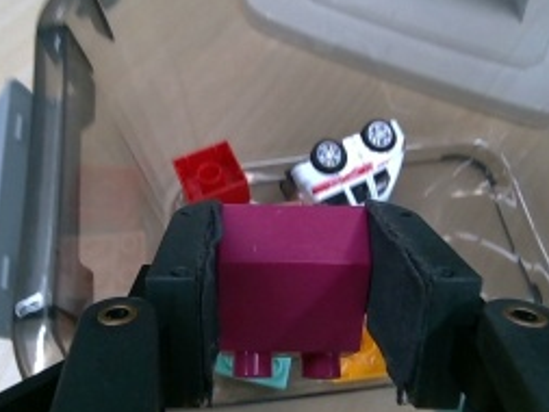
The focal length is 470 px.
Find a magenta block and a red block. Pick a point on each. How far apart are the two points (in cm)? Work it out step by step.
Magenta block: pixel (294, 276), depth ≈ 9.3 cm
Red block: pixel (209, 170), depth ≈ 24.7 cm
Offset in the image plane ≈ 4.7 cm
Depth offset = 24.7 - 9.3 = 15.4 cm
Total distance = sqrt(offset in the image plane^2 + depth offset^2) = sqrt(4.7^2 + 15.4^2) = 16.1 cm
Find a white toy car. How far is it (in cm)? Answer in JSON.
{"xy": [346, 163], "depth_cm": 22.5}
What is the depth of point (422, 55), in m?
0.299
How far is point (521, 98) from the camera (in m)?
0.280
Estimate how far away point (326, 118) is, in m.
0.291
